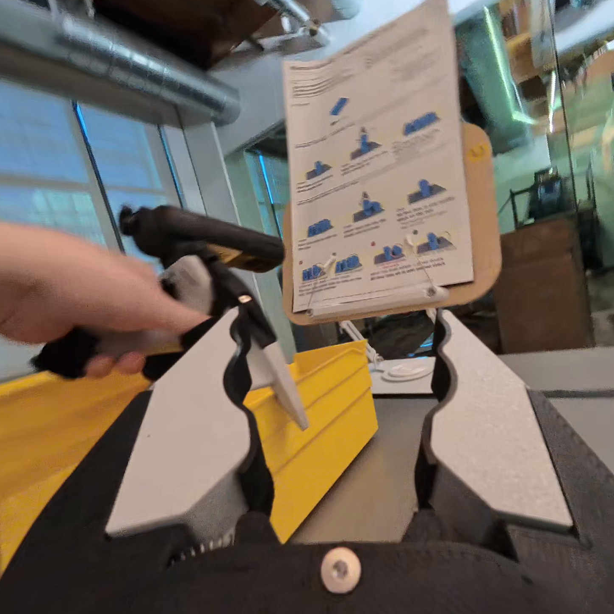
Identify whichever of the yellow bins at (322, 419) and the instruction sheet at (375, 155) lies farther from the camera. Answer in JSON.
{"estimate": "instruction sheet"}
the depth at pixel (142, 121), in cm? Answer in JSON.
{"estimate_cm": 358.5}
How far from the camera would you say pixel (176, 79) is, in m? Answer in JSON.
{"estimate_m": 3.005}
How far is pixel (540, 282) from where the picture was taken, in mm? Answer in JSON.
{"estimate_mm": 2275}
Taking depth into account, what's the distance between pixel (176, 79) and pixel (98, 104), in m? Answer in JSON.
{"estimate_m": 0.762}
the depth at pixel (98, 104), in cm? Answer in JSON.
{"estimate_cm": 325.2}
